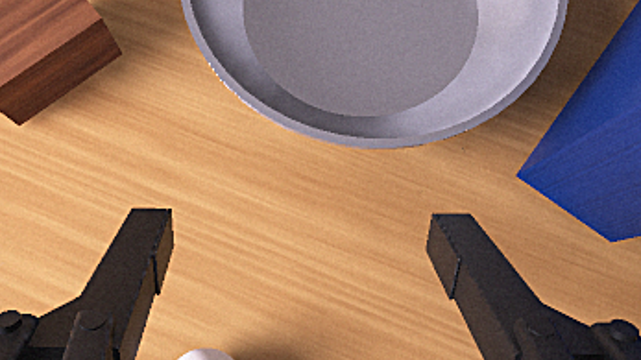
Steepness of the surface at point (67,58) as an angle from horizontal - 90 degrees
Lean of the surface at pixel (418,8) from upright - 90 degrees
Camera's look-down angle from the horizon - 74 degrees
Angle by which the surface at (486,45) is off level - 42 degrees
